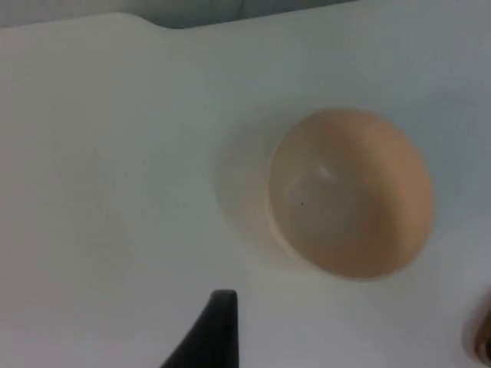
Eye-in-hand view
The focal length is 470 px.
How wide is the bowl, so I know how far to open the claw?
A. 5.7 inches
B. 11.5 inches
A
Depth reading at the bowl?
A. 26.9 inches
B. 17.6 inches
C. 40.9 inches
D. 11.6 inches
B
